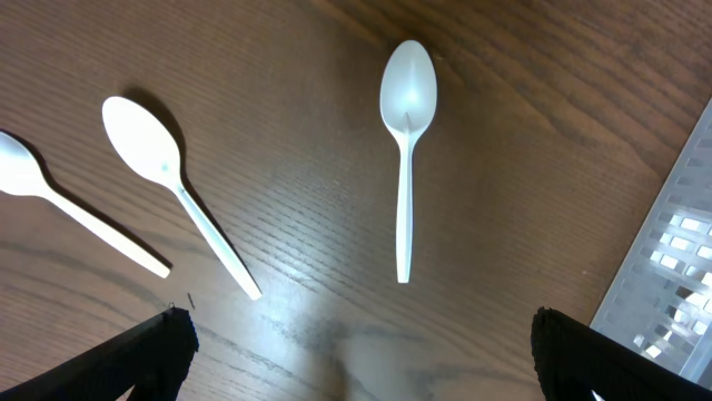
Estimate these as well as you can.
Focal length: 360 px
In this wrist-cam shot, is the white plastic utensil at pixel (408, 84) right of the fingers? Yes.
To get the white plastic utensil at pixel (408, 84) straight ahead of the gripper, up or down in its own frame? Up.
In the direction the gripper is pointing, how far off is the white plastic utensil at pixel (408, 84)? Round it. 0.18 m.
